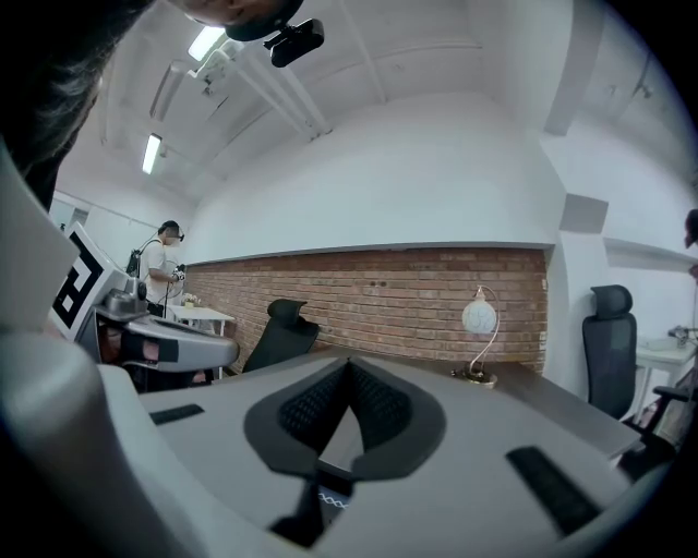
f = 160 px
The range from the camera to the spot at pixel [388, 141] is 104 cm.
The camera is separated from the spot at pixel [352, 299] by 108 cm.
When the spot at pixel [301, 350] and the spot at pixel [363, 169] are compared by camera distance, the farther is the spot at pixel [363, 169].
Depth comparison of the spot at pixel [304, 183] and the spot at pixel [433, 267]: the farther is the spot at pixel [304, 183].
